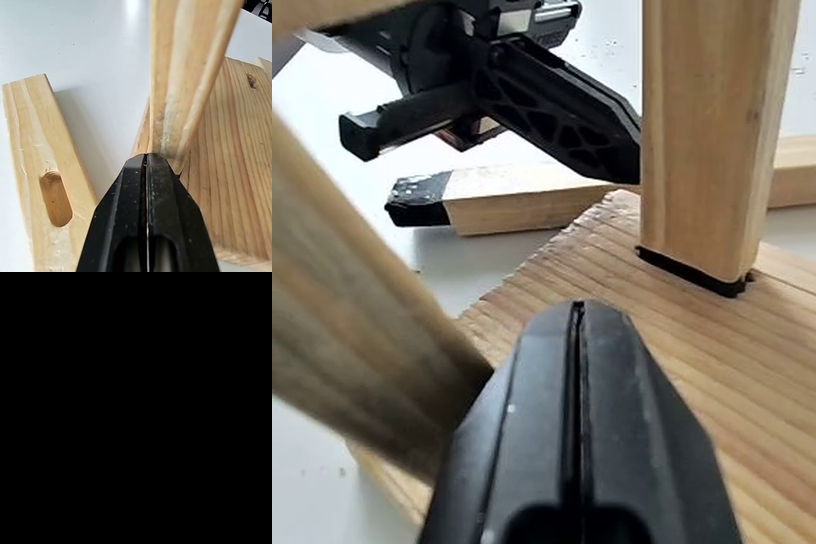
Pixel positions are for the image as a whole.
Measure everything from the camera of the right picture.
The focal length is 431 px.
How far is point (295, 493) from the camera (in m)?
0.130
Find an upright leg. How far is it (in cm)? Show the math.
Position in the image: (716, 90)
Edge pixels: (643, 105), (782, 109)
Size in pixels = sqrt((782 - 643)^2 + (109 - 105)^2) = 139 px
Real size: about 3.7 cm
Distance from the camera = focal length * real size / size in pixels = 431 * 3.7 / 139 = 11.5 cm
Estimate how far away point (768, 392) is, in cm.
11.7
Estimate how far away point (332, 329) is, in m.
0.061
